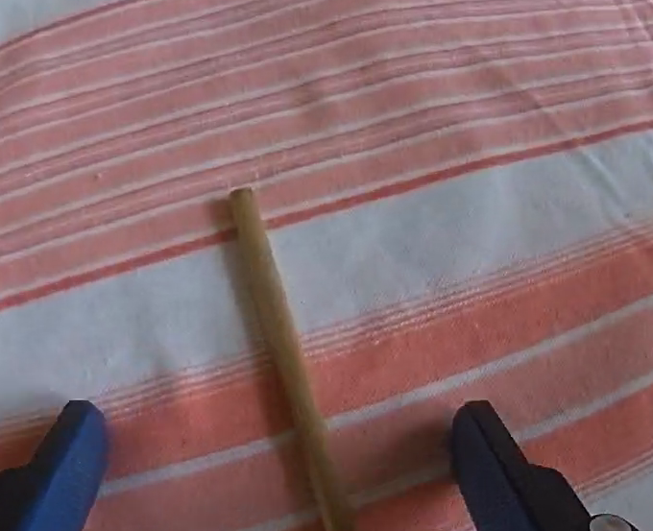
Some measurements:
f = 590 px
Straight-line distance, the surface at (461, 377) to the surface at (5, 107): 5.3 inches.
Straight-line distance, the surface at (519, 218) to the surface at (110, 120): 4.1 inches.
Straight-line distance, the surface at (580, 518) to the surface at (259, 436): 2.6 inches.
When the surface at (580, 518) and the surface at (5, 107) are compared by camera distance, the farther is the surface at (5, 107).
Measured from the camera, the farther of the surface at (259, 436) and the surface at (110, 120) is the surface at (110, 120).
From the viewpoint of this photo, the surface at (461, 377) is 4.9 inches away.
